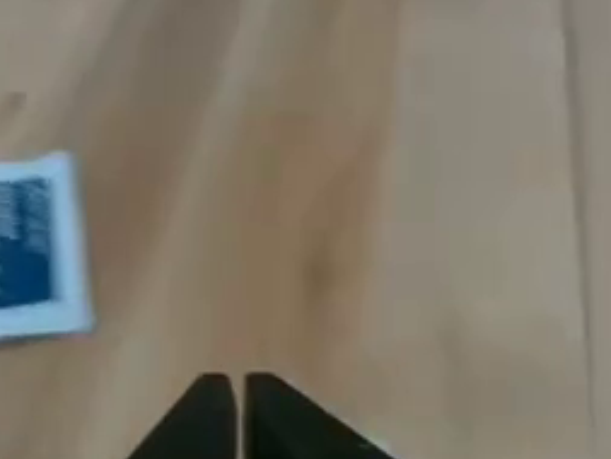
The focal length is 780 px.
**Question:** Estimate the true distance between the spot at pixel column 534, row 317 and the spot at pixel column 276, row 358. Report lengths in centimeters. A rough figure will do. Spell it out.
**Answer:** Five centimetres.

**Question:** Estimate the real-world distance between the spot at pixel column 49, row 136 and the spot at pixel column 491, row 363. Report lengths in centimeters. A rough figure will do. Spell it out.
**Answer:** Eleven centimetres.

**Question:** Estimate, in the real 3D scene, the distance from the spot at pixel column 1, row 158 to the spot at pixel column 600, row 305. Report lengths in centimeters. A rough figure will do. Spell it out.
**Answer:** Fourteen centimetres.

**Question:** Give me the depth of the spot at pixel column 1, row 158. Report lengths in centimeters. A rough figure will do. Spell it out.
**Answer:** Eighteen centimetres.

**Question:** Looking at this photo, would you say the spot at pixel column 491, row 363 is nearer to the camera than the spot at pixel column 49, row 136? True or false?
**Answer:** True.

